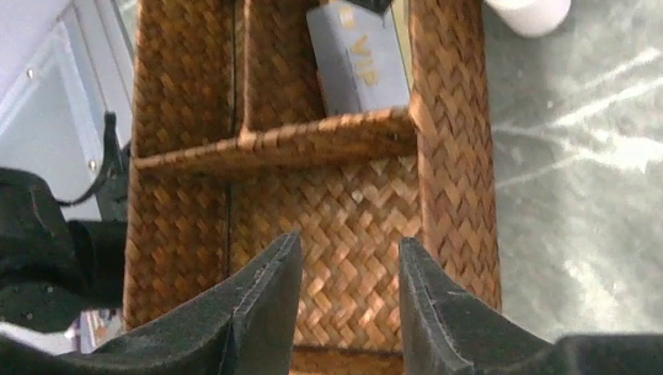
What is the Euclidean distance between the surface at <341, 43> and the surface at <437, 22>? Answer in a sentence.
The distance is about 0.077 m.

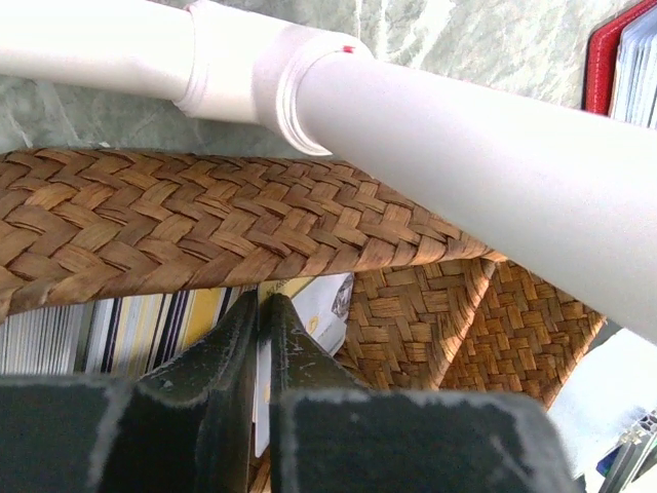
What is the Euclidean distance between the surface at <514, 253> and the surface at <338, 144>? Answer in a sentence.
The distance is about 0.051 m.

